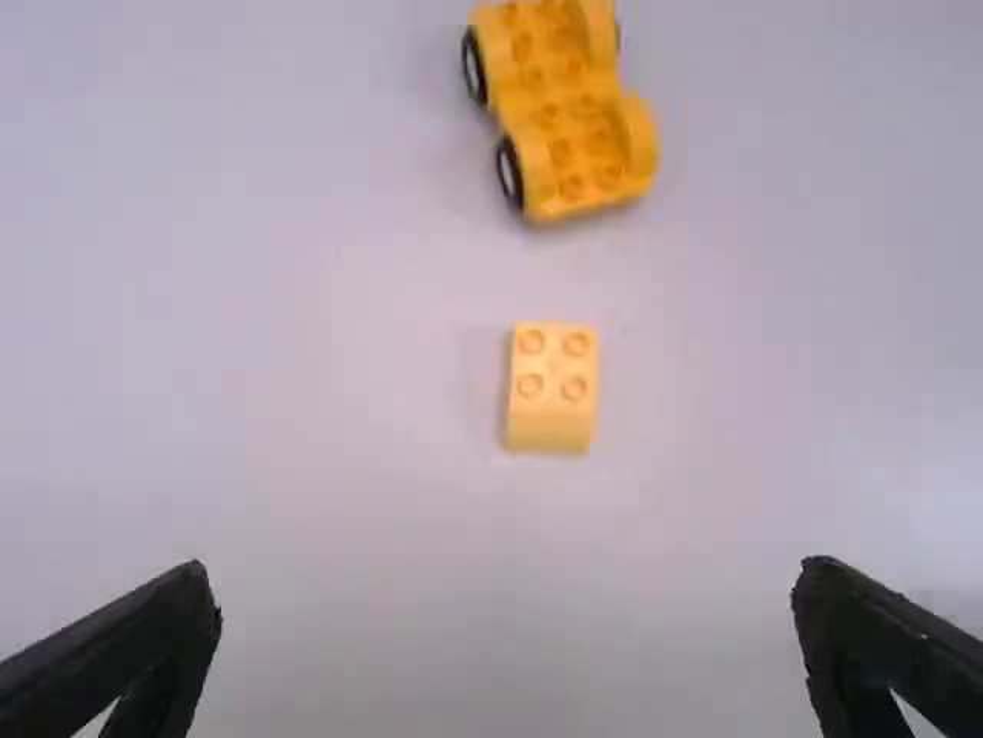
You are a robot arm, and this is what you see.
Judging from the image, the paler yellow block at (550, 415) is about 2 in long.
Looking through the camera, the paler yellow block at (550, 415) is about 9 in away.
